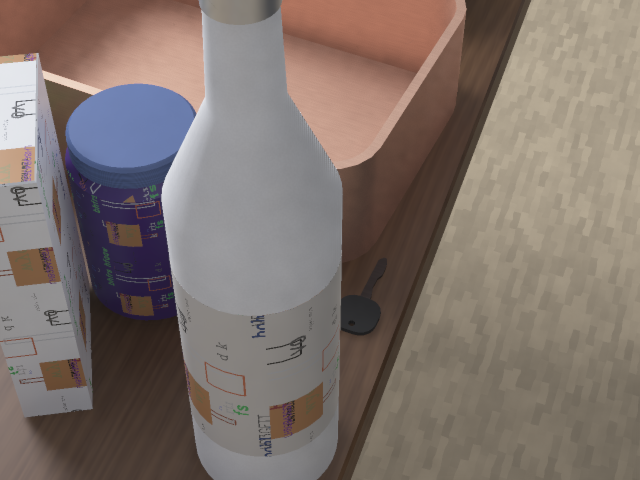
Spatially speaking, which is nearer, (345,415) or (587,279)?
(345,415)

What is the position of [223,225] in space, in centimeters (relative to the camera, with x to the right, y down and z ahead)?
(-3.8, -0.6, 47.0)

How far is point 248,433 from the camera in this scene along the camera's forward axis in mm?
568

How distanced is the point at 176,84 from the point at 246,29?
0.415 meters

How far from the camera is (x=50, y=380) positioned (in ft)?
2.048

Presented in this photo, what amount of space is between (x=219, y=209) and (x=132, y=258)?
188mm

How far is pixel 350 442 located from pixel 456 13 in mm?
288

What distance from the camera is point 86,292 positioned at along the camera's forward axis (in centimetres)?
68.5

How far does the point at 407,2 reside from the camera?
0.796 m

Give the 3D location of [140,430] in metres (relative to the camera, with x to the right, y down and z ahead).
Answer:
(-0.096, 0.102, 0.640)

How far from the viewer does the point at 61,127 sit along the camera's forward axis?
73.9cm

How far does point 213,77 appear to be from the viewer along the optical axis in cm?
44.1

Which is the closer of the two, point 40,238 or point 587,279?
point 40,238

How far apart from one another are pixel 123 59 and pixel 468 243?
36.64 inches

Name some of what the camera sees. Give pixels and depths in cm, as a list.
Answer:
- jar [126, 192]: 61.1 cm

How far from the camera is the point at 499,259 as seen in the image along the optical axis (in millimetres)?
1677

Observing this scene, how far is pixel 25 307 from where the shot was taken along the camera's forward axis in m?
0.579

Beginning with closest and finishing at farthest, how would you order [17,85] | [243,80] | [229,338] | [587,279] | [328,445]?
[243,80] → [229,338] → [17,85] → [328,445] → [587,279]
